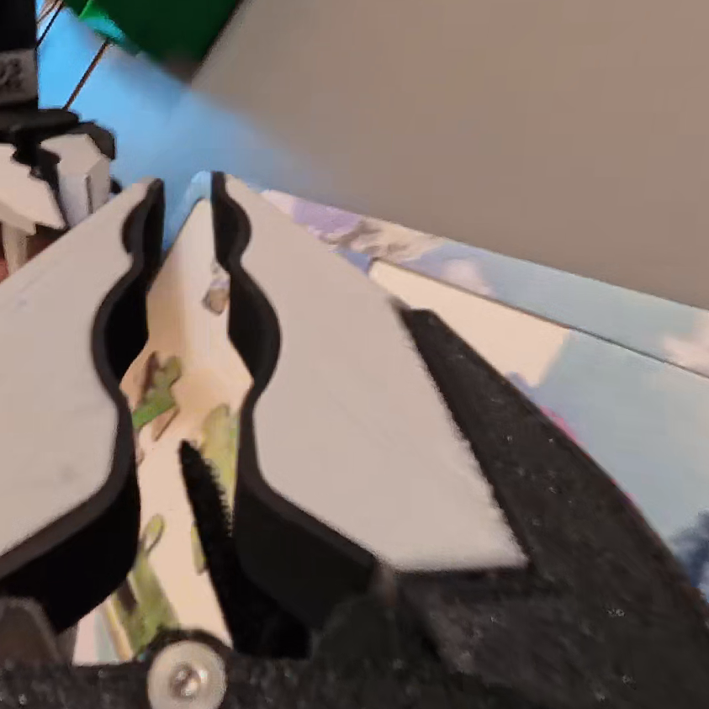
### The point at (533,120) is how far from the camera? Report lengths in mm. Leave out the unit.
215

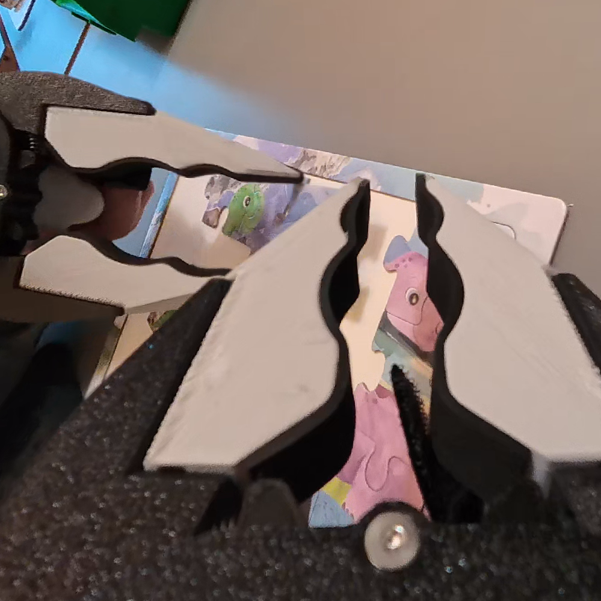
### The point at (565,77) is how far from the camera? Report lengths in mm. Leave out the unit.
149

